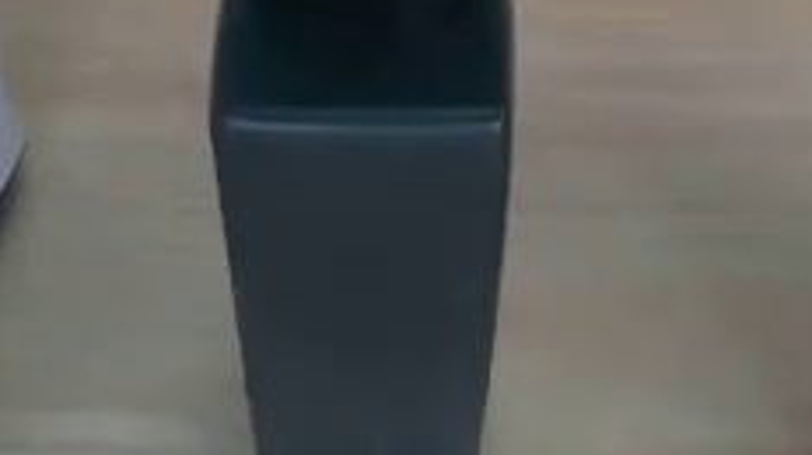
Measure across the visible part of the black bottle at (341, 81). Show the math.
Physical size ~ 3.1 cm
Opposite edges: (215, 78), (509, 86)
Apparent size = sqrt((509 - 215)**2 + (86 - 78)**2) = 294 px
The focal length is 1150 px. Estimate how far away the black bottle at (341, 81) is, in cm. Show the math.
Distance from the camera = focal length * physical size / apparent size = 1150 * 3.1 / 294 = 12.1 cm
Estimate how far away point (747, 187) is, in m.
0.242
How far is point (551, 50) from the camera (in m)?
0.277
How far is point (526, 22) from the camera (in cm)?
28.5
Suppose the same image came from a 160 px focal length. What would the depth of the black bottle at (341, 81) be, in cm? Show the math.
Distance from the camera = focal length * physical size / apparent size = 160 * 3.1 / 294 = 1.7 cm
